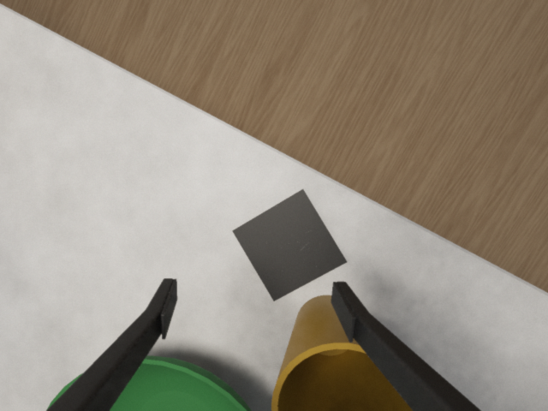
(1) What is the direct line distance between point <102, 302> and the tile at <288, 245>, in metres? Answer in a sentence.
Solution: The vector from point <102, 302> to the tile at <288, 245> has a length of 0.166 metres.
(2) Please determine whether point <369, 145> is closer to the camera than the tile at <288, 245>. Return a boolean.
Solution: False
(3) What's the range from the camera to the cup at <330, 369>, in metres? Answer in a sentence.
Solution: Seen from the camera, the cup at <330, 369> lies at a depth of 0.253 metres.
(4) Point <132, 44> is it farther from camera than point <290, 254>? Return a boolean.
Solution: True
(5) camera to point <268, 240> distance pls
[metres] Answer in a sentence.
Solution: Point <268, 240> appears at a camera distance of 0.268 metres.
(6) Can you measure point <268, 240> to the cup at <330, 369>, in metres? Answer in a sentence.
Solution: The vector from point <268, 240> to the cup at <330, 369> has a length of 0.101 metres.
